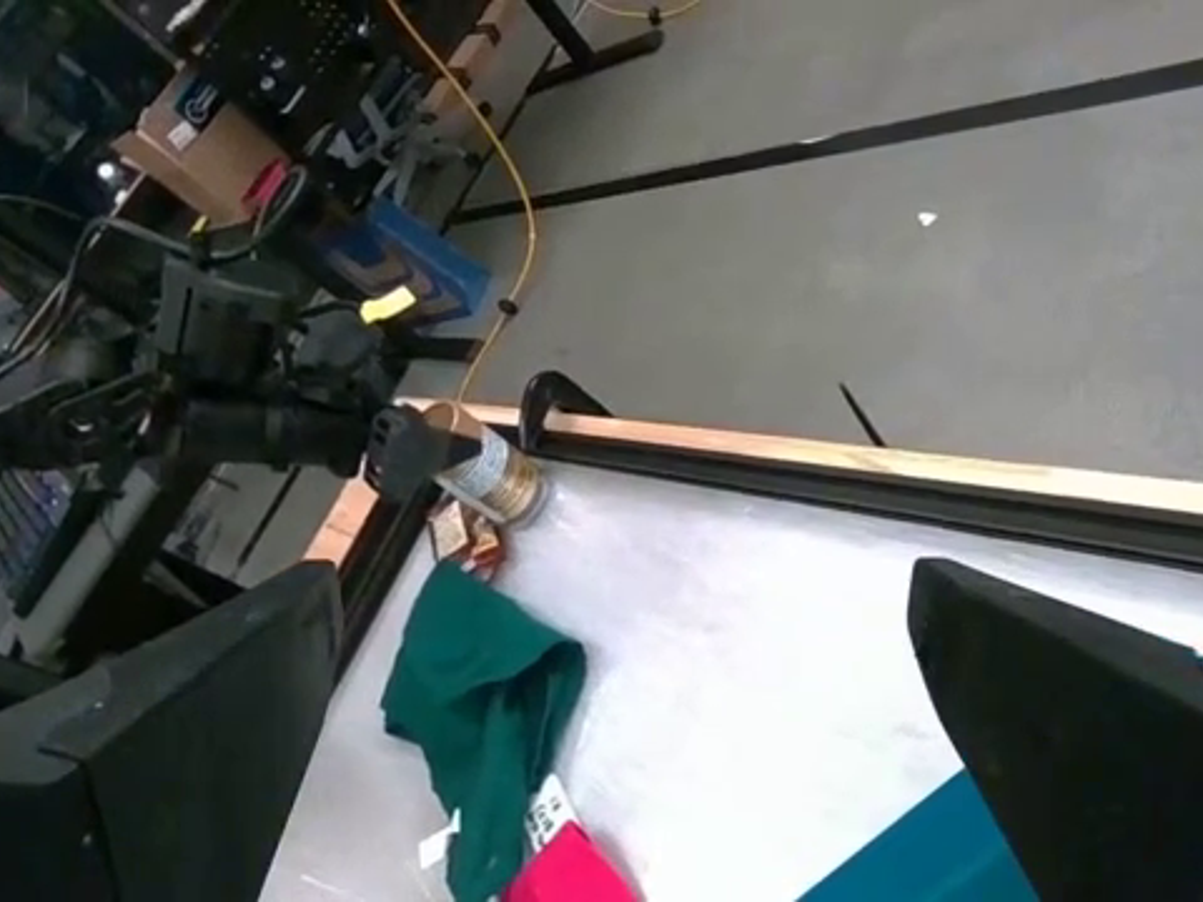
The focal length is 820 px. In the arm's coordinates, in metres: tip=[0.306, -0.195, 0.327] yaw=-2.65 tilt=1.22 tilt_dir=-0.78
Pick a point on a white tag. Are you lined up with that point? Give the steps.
White tag: at (550, 813)
Going straight down, the gripper lands: below the image
Gap right in the image ≈ -0.286 m
Gap up in the image ≈ 0.126 m
Image right, in the arm's axes = (cos(yaw), sin(yaw)) = (cos(-2.65), sin(-2.65)) = (-0.882, -0.472)
Image up, in the arm's axes = (-sin(yaw), cos(yaw)) = (0.472, -0.882)
Move = gap right × image right + gap up × image up = -0.286 × (-0.882, -0.472) + 0.126 × (0.472, -0.882) = (0.312, 0.024) m
New position = tip + move = (0.306, -0.195) + (0.312, 0.024) = (0.618, -0.171) m
Length of the move = √(0.312² + 0.024²) = 0.313 m
Lined up (within 0.02 m)? 0.313 ≥ 0.02, so no
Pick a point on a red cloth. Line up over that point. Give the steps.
Red cloth: at (572, 855)
Going straight down, the gripper lands: below the image
Gap right in the image ≈ -0.255 m
Gap up in the image ≈ 0.091 m
Image right, in the arm's axes = (cos(yaw), sin(yaw)) = (cos(-2.65), sin(-2.65)) = (-0.882, -0.472)
Image up, in the arm's axes = (-sin(yaw), cos(yaw)) = (0.472, -0.882)
Move = gap right × image right + gap up × image up = -0.255 × (-0.882, -0.472) + 0.091 × (0.472, -0.882) = (0.268, 0.040) m
New position = tip + move = (0.306, -0.195) + (0.268, 0.040) = (0.574, -0.155) m
Length of the move = √(0.268² + 0.040²) = 0.271 m
Lined up already (within 0.02 m)? 0.271 ≥ 0.02, so no
